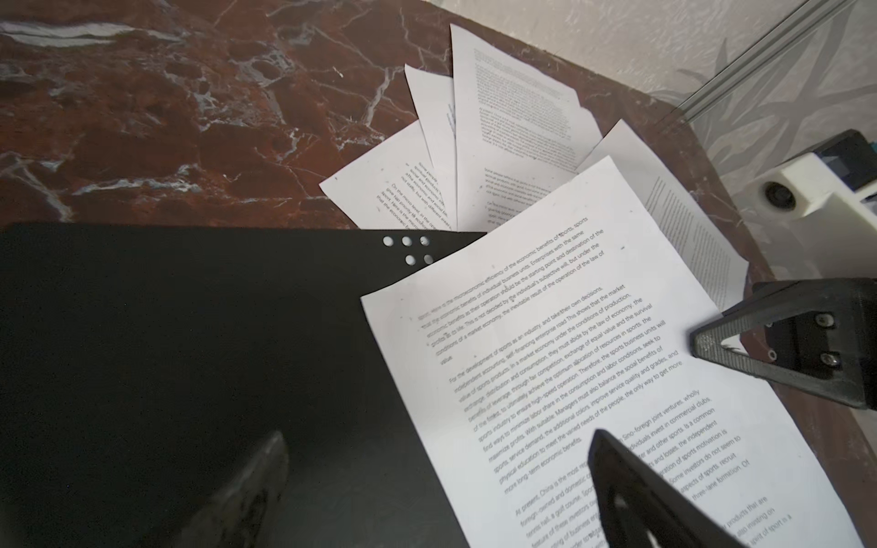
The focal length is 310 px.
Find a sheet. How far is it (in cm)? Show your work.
Location: (531, 337)
Endpoints: (455, 511), (712, 364)
Apparent size = sqrt((712 - 455)**2 + (511 - 364)**2) = 296 px
True size ~ 18.8 cm
Depth = focal length * true size / apparent size = 310 * 18.8 / 296 = 19.7 cm
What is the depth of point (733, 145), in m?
0.617
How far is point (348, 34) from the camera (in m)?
0.300
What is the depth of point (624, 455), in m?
0.079
